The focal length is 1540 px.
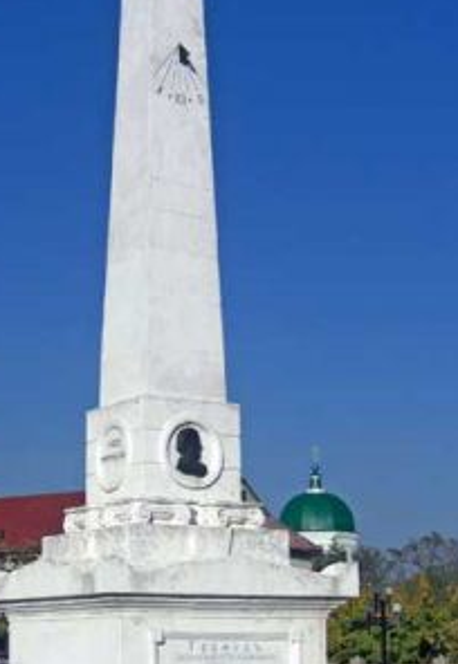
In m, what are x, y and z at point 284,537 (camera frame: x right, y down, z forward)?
(0.45, 1.70, 12.76)

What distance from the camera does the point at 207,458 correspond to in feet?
42.2

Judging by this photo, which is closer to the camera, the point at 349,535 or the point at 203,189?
the point at 203,189

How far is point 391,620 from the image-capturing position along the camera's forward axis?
122ft

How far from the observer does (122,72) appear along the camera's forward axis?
13667 mm

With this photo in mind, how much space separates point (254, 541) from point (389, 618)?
2429cm

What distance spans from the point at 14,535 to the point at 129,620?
2102 inches

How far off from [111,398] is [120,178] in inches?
76.2

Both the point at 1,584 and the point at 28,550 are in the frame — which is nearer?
the point at 1,584

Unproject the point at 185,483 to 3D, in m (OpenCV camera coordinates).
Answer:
(-0.36, 1.24, 12.64)

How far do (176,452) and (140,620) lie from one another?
5.02ft

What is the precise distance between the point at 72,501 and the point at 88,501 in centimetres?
5612

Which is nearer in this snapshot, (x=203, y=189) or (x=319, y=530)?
(x=203, y=189)

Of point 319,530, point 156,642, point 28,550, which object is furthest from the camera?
point 319,530

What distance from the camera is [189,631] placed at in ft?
39.4

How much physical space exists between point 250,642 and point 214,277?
10.1ft

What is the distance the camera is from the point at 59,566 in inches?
487

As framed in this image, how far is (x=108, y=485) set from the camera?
42.3 feet

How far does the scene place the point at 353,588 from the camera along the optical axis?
12.9 meters

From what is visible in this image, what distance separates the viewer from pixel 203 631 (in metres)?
12.1

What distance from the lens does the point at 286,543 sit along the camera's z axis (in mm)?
12734

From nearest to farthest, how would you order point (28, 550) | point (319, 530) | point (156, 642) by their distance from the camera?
point (156, 642)
point (28, 550)
point (319, 530)

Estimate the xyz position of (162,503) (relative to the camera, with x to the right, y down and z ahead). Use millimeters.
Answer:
(-536, 1389, 12435)
